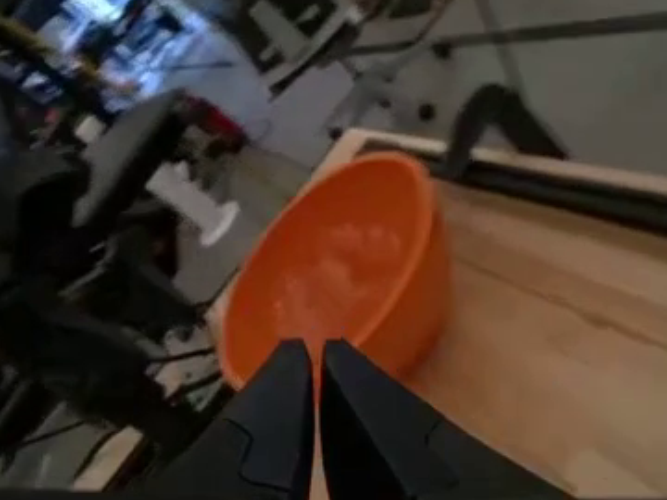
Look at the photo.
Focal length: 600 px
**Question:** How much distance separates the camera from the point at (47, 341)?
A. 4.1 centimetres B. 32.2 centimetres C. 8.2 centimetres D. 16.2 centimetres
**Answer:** B.

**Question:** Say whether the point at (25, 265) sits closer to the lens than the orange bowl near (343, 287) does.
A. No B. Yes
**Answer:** B.

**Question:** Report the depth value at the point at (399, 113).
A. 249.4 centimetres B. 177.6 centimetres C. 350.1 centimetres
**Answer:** A.

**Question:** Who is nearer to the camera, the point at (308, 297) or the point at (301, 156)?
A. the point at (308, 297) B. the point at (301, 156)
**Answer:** A.

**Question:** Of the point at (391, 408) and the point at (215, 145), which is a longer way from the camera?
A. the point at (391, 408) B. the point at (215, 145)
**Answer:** B.

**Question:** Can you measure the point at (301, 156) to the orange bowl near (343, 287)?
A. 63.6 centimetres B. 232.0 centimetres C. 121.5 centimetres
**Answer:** B.

